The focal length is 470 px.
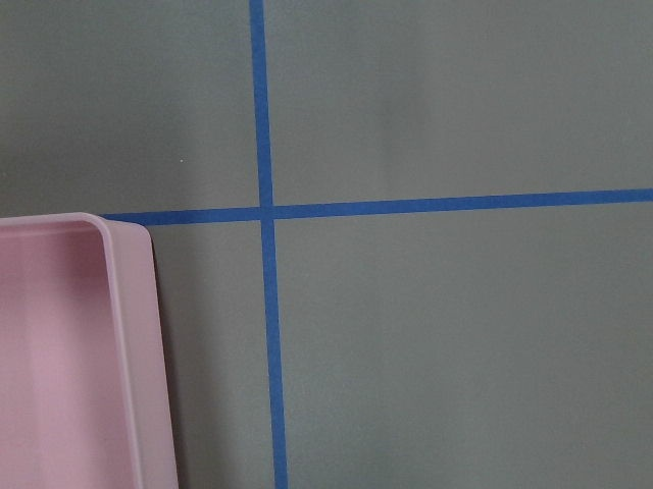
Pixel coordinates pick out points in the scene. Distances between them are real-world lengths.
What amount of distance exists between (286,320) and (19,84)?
25.6 centimetres

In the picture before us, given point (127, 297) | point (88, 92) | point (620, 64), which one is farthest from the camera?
point (620, 64)

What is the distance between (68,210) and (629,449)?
48.5cm

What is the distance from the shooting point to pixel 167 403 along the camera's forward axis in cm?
35.2

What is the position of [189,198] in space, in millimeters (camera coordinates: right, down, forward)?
(-103, -33, 350)

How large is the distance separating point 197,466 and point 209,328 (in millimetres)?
109

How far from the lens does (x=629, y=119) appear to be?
1.215 ft

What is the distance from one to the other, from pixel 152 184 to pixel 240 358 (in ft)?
0.479

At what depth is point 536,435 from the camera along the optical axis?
38.5 cm

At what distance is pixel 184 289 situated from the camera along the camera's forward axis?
355 millimetres

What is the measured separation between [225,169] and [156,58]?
0.304ft

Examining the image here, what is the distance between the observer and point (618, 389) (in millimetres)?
388

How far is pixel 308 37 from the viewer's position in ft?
1.140

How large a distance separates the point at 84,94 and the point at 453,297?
0.314 metres

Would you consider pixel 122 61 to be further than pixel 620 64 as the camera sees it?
No

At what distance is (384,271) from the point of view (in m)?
0.366

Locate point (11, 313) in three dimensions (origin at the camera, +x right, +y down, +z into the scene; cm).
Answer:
(-23.1, 5.1, 34.4)

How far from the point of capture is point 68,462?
1.163ft

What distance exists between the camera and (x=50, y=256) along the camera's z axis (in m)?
0.343

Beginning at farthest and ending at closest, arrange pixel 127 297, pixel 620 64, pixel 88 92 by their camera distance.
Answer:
pixel 620 64, pixel 88 92, pixel 127 297

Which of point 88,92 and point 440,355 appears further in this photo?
point 440,355

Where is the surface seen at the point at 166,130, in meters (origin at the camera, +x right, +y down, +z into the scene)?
(-0.118, -0.082, 0.345)
